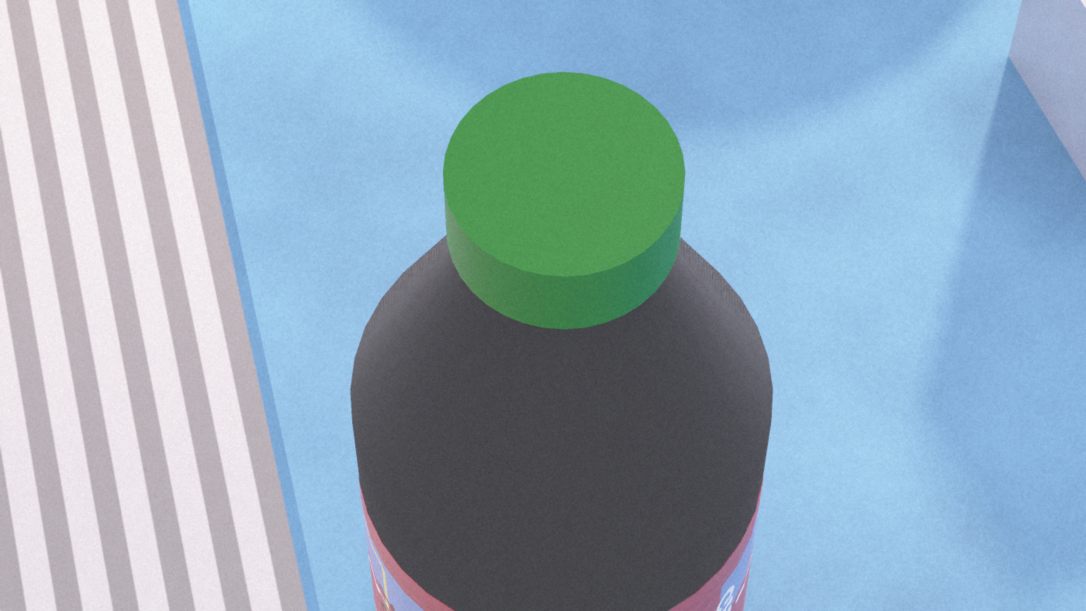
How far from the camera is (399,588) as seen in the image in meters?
0.410

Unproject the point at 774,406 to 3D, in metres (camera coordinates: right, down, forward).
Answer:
(0.045, 0.020, 0.541)

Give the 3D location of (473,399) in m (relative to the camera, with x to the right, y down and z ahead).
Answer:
(-0.009, 0.012, 0.366)

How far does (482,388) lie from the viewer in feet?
1.196

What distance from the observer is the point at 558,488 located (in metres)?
0.370

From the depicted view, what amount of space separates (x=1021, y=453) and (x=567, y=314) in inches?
8.33

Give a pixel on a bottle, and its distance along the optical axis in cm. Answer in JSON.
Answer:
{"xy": [561, 377], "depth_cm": 35.9}

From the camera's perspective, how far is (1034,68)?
1.875 feet

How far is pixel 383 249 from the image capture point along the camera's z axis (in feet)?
1.834

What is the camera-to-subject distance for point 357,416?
39.0cm

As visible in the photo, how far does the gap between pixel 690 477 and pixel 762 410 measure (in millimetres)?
19

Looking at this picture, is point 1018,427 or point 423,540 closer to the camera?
point 423,540

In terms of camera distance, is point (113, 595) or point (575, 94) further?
point (113, 595)

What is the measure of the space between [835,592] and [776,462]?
0.029m

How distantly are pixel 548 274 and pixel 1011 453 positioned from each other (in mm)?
220

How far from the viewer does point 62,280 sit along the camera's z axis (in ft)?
4.431

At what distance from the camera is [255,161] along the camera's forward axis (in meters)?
0.569

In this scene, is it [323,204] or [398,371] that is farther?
[323,204]
